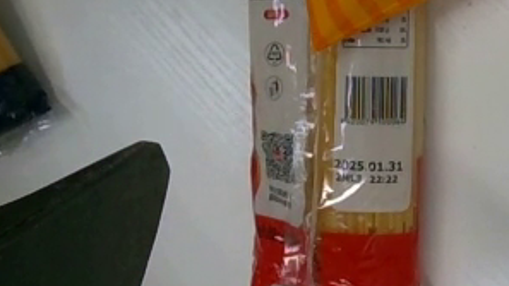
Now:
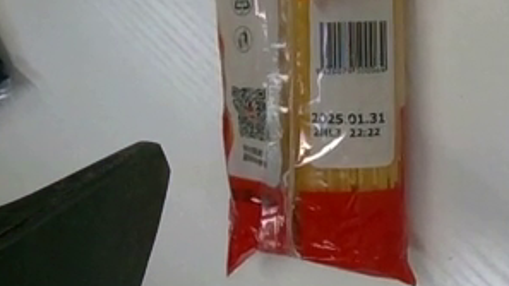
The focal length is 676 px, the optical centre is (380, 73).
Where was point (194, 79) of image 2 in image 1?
[225, 121]
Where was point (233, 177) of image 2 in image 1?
[259, 215]
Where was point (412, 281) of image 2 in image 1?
out of view
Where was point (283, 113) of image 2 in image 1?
[308, 158]
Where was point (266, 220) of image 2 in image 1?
[288, 257]
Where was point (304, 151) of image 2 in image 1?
[326, 194]
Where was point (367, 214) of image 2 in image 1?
[382, 256]
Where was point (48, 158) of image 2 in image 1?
hidden
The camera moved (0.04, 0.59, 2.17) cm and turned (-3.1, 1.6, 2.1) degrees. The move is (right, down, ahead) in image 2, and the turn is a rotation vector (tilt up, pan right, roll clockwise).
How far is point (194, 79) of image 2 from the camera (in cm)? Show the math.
Match in image 1: (225, 121)
Lens distortion: small
With the camera's turn undone = (225, 121) rotated by (3.1, -1.6, -2.1) degrees = (207, 91)
Parallax in x = 207 - 194 = 13 px
Pixels from centre = 207 - 380 = -173 px
Depth = (focal length * move right - pixels from centre * move ahead) / parallax = (676 * 0.04 - (-173) * 2.17) / 13 = (27.04 - (-375.41)) / 13 = 402.45 / 13 = 31.0 cm
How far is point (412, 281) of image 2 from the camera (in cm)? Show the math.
Match in image 1: out of view, so can't triangulate
Depth: about 28.1 cm
